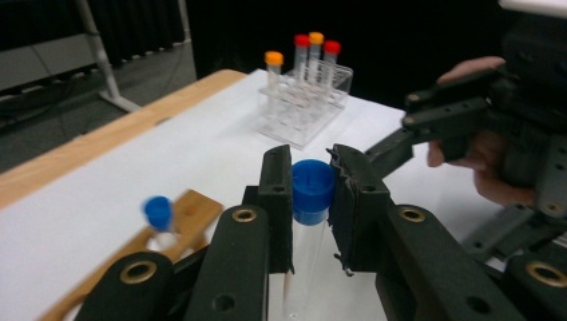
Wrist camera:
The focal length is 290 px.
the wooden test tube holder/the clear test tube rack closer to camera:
the wooden test tube holder
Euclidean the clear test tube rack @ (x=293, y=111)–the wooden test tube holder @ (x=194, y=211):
281 millimetres
